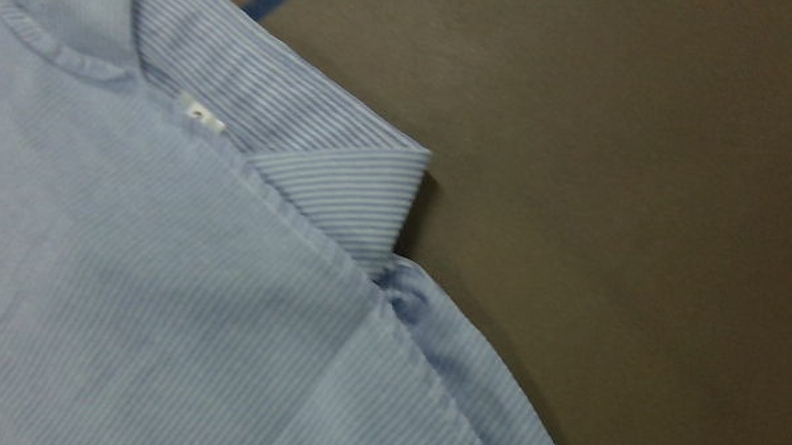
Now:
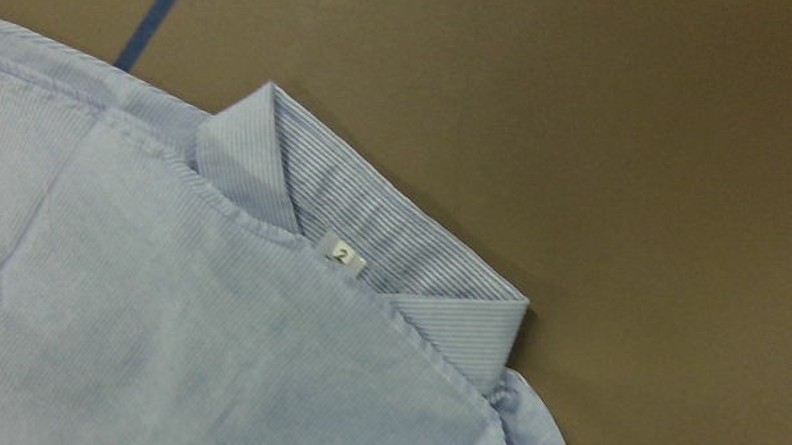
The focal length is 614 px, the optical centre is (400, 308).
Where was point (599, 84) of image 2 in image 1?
out of view
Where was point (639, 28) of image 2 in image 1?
out of view
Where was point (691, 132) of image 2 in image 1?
out of view
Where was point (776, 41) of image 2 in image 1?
out of view
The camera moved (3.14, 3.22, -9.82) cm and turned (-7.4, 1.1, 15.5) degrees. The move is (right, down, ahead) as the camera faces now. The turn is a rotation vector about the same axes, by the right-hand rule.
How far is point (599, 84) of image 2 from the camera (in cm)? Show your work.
Same point in image 1: out of view, so can't triangulate
Depth ≈ 27.5 cm
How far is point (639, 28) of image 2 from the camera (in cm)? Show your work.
Same point in image 1: out of view, so can't triangulate
Depth ≈ 27.1 cm
